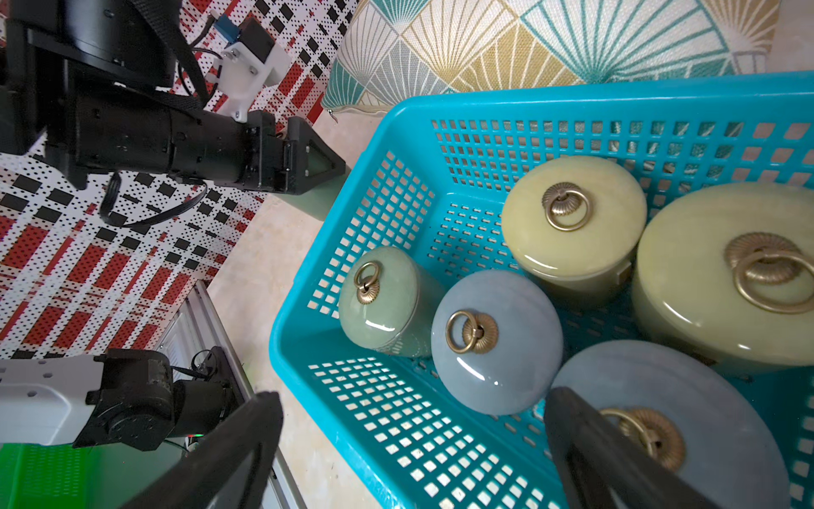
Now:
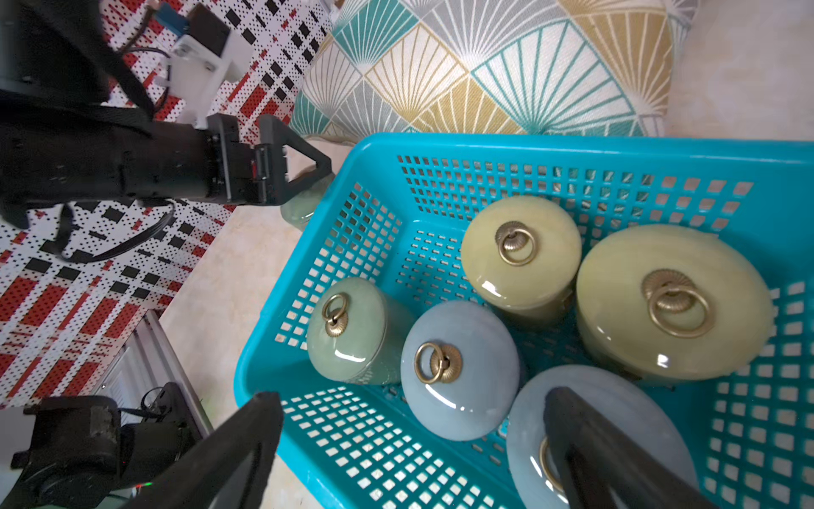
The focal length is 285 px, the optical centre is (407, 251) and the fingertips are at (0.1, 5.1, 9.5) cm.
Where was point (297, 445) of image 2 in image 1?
[327, 406]
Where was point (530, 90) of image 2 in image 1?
[592, 31]
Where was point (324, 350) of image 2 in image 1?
[356, 319]
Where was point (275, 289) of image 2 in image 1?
[307, 257]
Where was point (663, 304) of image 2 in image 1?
[754, 273]
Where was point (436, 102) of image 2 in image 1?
[479, 57]
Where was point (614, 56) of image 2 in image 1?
out of view
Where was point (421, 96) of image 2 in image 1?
[462, 51]
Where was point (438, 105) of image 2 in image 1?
[481, 61]
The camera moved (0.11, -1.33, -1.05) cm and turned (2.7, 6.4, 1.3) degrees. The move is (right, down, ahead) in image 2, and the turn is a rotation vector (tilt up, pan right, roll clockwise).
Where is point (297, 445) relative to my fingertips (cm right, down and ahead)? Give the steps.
Match in image 1: (327, 406)
Lens distortion: small, but non-square pixels can throw off triangulation
Estimated depth ≈ 19.5 cm
Right of the camera ≈ -7.6 cm
Down from the camera ≈ 12.4 cm
Offset = (right, down, depth) - fingertips = (-7.6, 12.4, 19.5) - (0.1, 5.1, 9.5) = (-7.7, 7.3, 10.0) cm
Between the fingers? no
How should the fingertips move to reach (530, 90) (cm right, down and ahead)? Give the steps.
Match in image 1: (592, 31)
Lens distortion: small
With the camera's turn undone = (592, 31) rotated by (-2.7, -6.4, -1.3) degrees = (540, 61)
Disparity in y = 61 - 90 = -29 px
Pixels from centre = 61 - 251 = -190 px
Depth = (focal length * move down - pixels from centre * move ahead) / disparity = (285 * (-1.33) - (-190) * (-1.05)) / (-29) = (-379.05 - 199.5) / (-29) = -578.55 / (-29) = 19.9 cm
Right of the camera ≈ 8.6 cm
Down from the camera ≈ -10.4 cm
Offset = (right, down, depth) - fingertips = (8.6, -10.4, 19.9) - (0.1, 5.1, 9.5) = (8.5, -15.5, 10.4) cm
Between the fingers? no
